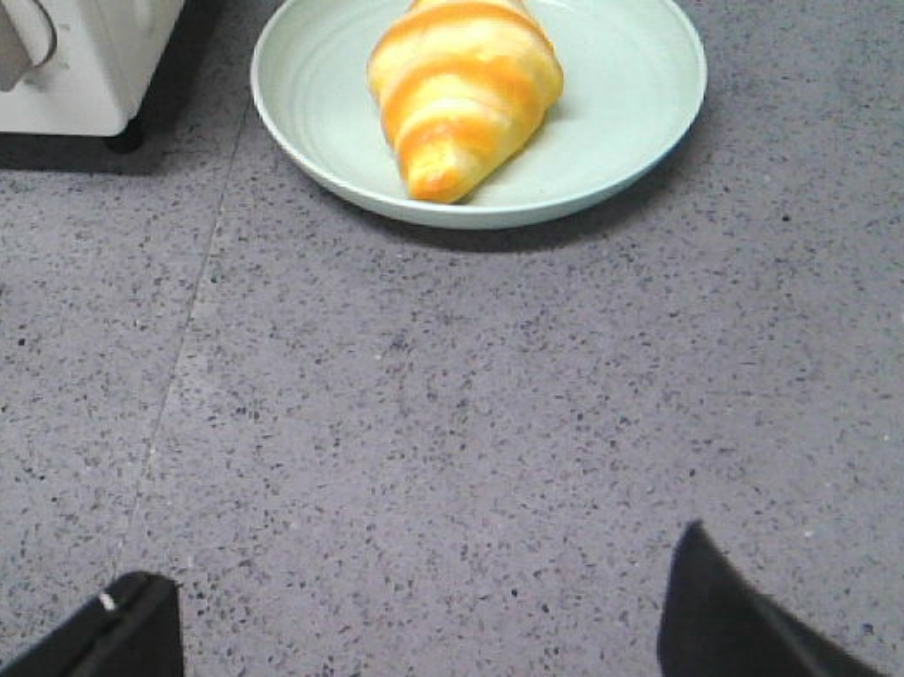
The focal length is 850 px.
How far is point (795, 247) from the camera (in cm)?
34.1
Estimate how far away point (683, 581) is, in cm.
10.6
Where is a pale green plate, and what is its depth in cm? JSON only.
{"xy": [630, 52], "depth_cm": 40.0}
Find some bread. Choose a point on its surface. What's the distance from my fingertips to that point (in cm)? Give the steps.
Where the fingertips would meet: at (421, 627), depth: about 11.7 cm
Bread: at (464, 76), depth: about 34.2 cm
Ahead = object depth - fingertip depth = 34.2 - 11.7 = 22.5 cm
Right of the fingertips: about 2.3 cm
Down from the fingertips: about -15.9 cm
Distance = sqrt(ahead^2 + right^2 + down^2) = sqrt(22.5^2 + 2.3^2 + (-15.9)^2) = 27.6 cm
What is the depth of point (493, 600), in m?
0.263
